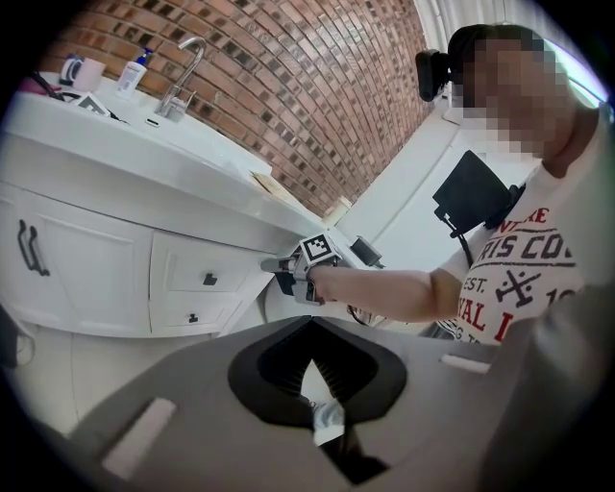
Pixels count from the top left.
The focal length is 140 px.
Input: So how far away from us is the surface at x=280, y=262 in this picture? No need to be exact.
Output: 13 in
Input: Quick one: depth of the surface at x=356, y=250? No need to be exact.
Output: 32 in
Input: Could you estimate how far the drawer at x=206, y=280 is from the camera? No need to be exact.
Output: 12 in
